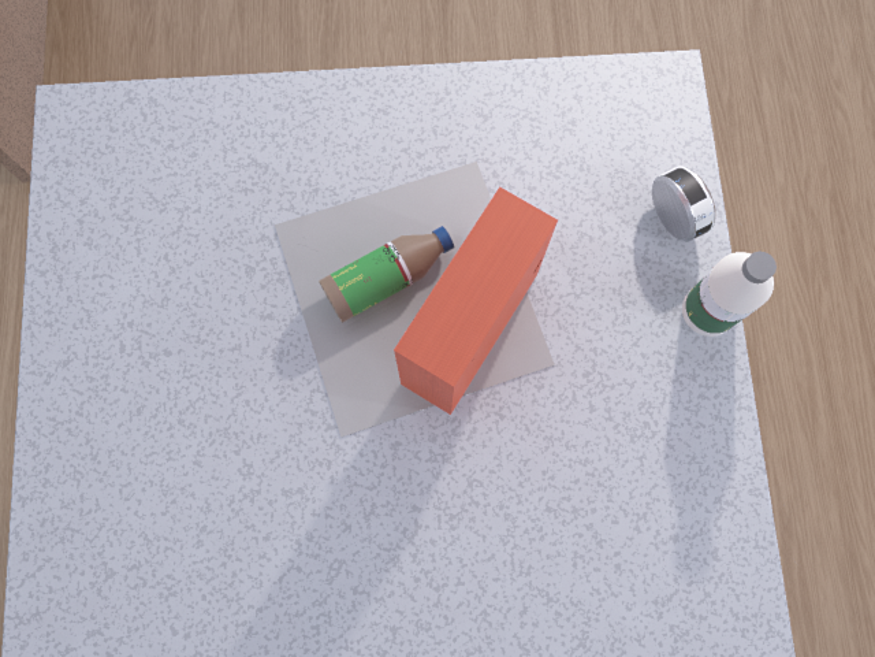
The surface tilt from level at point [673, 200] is 89°.
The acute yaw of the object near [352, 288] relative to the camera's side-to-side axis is 30°.
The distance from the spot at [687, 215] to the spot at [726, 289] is 119 mm.
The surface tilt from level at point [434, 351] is 0°.
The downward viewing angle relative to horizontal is 76°.
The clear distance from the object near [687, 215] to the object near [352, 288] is 248 mm.
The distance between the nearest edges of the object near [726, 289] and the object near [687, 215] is 47 mm.
